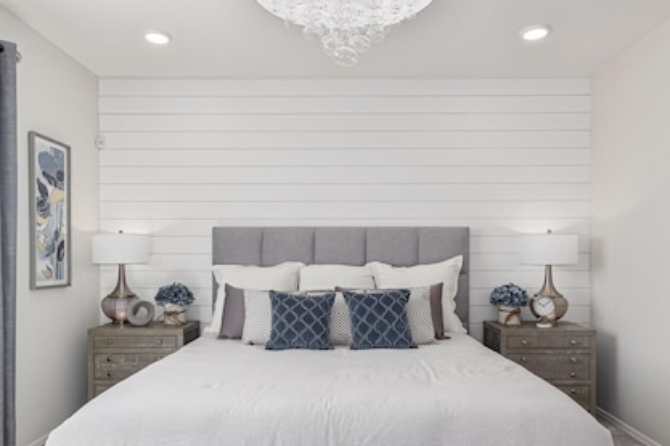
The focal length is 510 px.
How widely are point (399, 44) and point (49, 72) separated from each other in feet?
7.57

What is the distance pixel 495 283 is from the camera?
13.1ft

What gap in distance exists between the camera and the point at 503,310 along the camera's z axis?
12.2ft

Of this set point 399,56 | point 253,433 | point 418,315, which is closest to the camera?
point 253,433

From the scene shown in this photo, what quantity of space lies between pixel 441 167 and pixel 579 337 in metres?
1.62

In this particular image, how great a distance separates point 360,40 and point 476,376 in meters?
1.59

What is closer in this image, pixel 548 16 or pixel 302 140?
pixel 548 16

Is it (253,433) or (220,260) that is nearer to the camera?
(253,433)

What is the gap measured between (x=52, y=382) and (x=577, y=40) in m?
4.15

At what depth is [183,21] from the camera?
3.16 metres

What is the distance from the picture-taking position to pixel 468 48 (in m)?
3.53

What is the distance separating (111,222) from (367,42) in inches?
107

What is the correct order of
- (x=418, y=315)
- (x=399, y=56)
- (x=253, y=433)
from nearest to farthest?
(x=253, y=433) → (x=418, y=315) → (x=399, y=56)

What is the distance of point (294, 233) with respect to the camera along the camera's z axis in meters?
3.92

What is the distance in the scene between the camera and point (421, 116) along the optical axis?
410 centimetres

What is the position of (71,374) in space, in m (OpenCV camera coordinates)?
(-1.88, 1.09, 3.57)

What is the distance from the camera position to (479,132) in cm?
408

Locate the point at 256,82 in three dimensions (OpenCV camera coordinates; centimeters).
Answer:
(-62, -110, 413)

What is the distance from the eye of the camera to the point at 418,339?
3021 mm

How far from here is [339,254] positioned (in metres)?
3.88

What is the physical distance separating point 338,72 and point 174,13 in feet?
4.34

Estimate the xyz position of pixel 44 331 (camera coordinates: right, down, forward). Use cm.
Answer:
(-189, 71, 328)

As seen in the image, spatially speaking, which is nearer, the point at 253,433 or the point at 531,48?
the point at 253,433
